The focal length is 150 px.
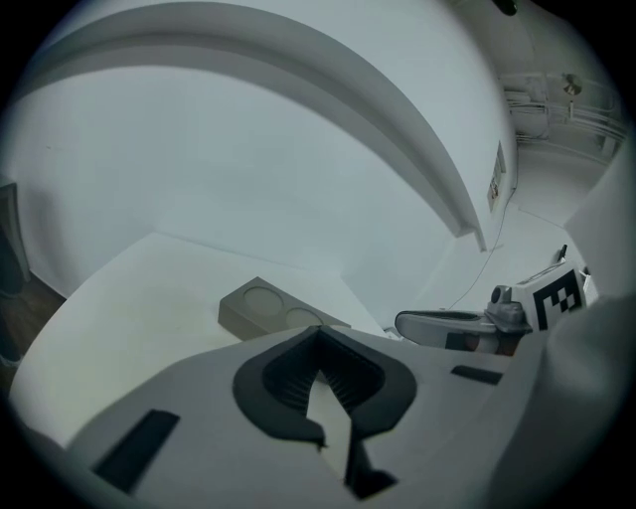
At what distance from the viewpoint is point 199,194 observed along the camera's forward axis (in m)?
0.383

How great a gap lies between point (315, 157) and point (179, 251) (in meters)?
0.529

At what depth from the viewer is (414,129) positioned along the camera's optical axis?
16.44 inches

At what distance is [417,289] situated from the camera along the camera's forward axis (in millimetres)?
1071

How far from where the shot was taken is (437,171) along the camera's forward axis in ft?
1.944

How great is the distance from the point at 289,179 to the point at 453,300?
186.6cm

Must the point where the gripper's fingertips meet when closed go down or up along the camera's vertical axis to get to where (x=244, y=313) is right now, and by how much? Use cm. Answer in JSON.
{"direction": "down", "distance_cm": 4.4}

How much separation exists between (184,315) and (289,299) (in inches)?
8.51

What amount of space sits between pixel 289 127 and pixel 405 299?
1.288 meters

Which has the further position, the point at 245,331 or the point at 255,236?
the point at 255,236

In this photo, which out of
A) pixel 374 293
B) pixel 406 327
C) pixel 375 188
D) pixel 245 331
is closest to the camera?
pixel 406 327

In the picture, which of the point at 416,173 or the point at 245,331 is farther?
the point at 416,173

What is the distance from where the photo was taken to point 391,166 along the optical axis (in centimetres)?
55.2

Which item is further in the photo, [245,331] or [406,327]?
[245,331]

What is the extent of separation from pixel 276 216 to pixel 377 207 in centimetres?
42.4

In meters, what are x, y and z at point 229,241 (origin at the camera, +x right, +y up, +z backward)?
(-0.311, 0.048, -0.482)

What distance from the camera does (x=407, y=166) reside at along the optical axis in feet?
1.892

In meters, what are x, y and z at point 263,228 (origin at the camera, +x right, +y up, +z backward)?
(-0.188, 0.094, -0.503)

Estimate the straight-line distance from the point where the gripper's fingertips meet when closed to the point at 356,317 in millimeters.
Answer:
410

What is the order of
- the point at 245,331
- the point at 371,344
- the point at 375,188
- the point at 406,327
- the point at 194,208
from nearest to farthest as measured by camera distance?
the point at 371,344, the point at 406,327, the point at 245,331, the point at 194,208, the point at 375,188

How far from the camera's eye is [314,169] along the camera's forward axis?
1.540ft

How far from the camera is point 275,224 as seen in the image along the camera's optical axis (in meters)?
0.511

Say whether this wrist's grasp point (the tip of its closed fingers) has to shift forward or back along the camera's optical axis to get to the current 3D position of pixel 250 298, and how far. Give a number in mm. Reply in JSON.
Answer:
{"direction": "forward", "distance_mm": 154}

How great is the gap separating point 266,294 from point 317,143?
19.14 inches

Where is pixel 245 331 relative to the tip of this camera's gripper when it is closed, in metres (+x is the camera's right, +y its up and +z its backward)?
(-0.131, -0.079, -0.117)

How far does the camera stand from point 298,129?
15.57 inches

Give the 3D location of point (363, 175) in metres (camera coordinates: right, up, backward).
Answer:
(0.178, 0.310, -0.532)
